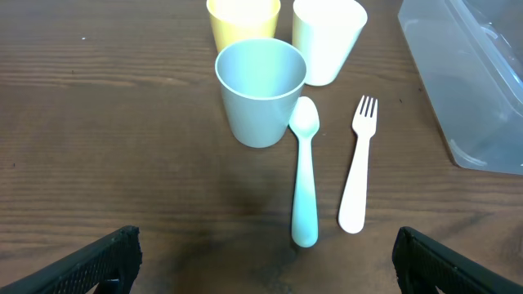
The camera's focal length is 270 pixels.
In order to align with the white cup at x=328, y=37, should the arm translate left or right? Right.
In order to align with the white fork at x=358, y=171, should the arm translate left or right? Right.
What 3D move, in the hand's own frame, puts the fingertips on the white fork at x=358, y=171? 9 cm right, 6 cm down and 15 cm forward.
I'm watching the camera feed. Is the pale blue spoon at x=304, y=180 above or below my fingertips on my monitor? Above.
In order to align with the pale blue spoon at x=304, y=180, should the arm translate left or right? Right.
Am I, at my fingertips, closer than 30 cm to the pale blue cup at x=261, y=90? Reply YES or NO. YES.
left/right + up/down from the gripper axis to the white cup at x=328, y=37 6 cm right and 6 cm up.
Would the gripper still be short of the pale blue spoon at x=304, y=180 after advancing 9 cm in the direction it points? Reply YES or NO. YES.
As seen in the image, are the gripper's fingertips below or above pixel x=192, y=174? Below.
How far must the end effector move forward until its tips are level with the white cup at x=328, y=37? 21 cm.
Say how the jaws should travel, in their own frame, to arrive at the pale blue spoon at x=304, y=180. 4 cm right, 6 cm down and 14 cm forward.
